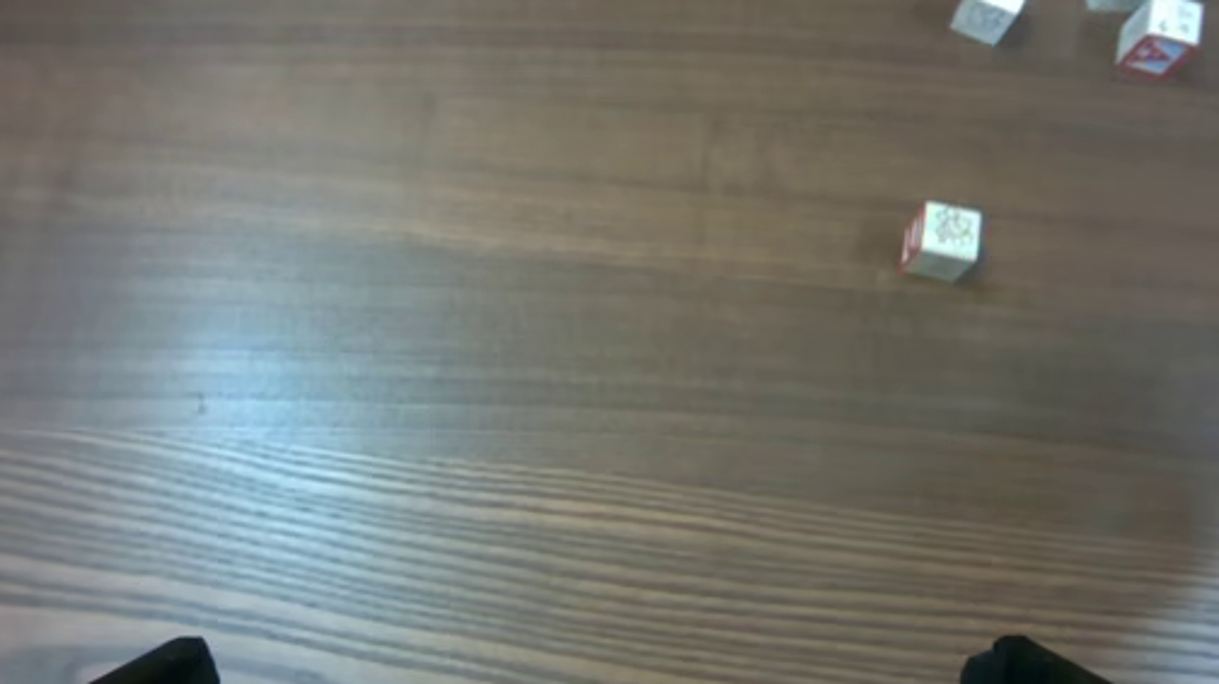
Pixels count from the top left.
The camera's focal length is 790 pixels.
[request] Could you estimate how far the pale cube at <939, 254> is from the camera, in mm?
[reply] It's roughly 411 mm from the lens.
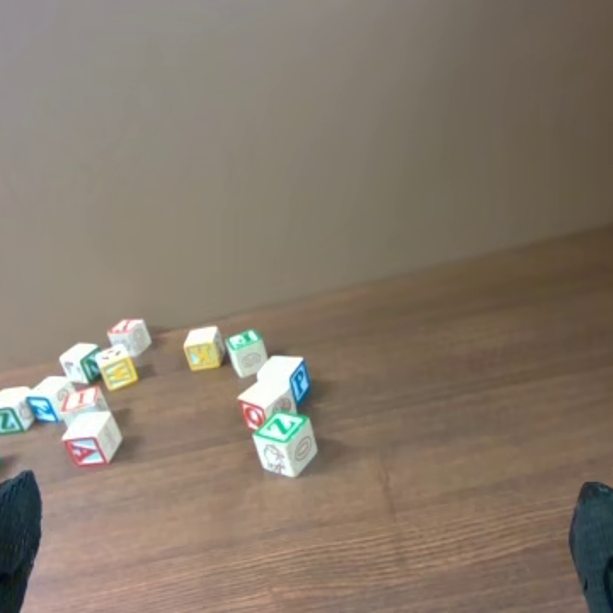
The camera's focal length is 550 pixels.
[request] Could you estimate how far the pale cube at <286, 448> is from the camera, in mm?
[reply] It's roughly 371 mm from the lens.
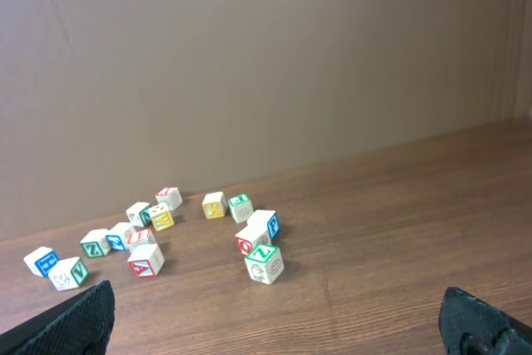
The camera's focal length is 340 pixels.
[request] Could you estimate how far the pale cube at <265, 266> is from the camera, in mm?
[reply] It's roughly 371 mm from the lens.
